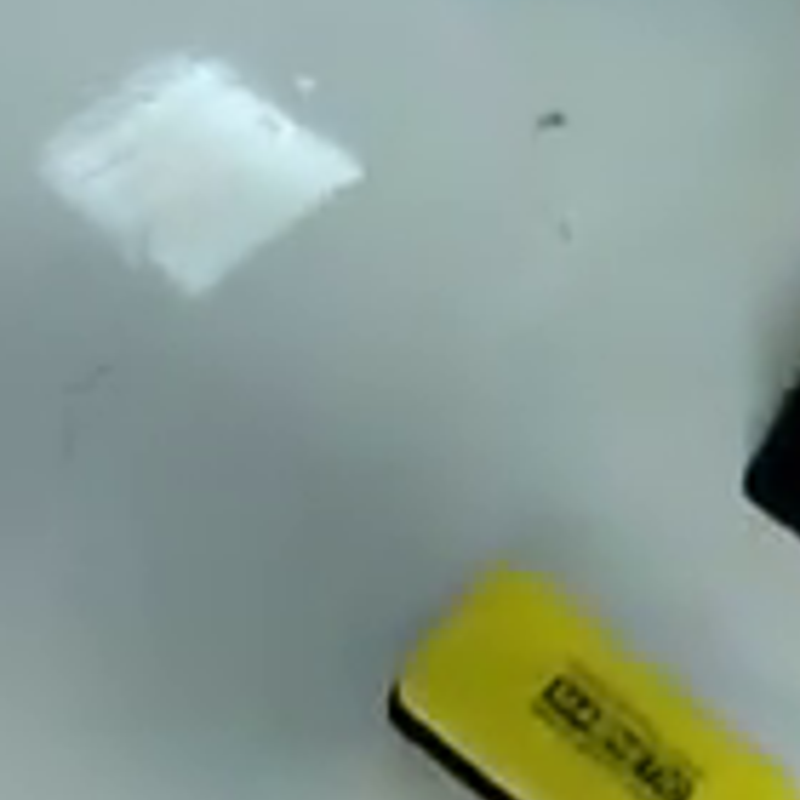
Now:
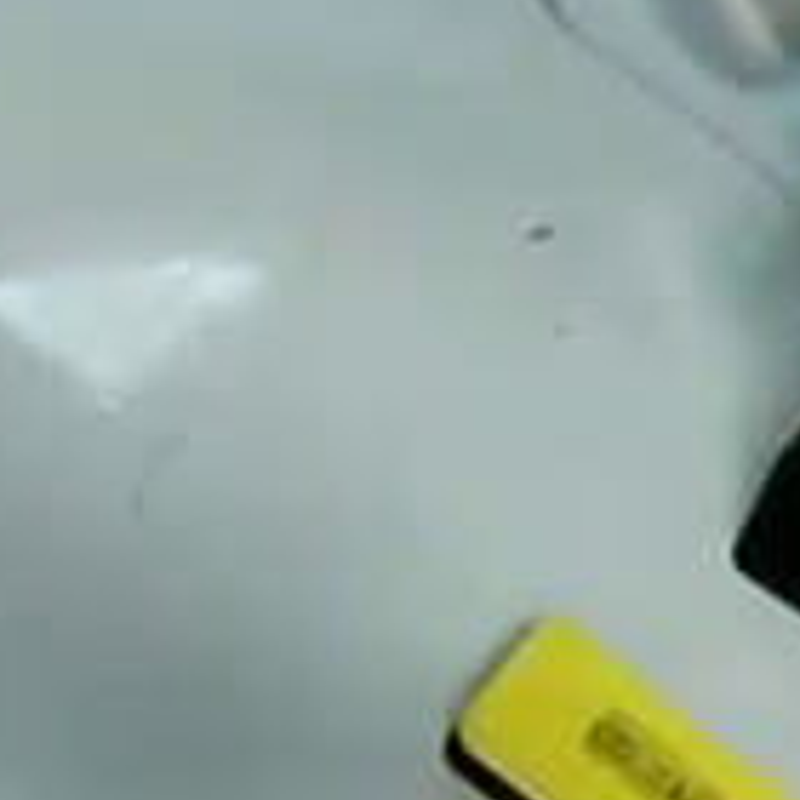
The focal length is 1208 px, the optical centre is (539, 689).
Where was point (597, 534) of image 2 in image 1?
[588, 461]
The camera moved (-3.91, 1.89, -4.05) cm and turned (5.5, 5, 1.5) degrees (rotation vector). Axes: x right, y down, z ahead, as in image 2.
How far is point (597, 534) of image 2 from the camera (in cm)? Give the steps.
Match in image 1: (588, 461)
Lens distortion: small
Without the rotation = (588, 461) rotated by (-5.5, -5, -1.5) degrees = (478, 579)
Shift in x = 478 − 597 = -119 px
Pixels from centre = 478 − 539 = -61 px
Depth = (focal length × move right − pixels from centre × move ahead) ÷ shift = (1208 × (-3.91) − (-61) × (-4.05)) ÷ (-119) = (-4723.28 − 247.05) ÷ (-119) = -4970.33 ÷ (-119) = 41.8 cm
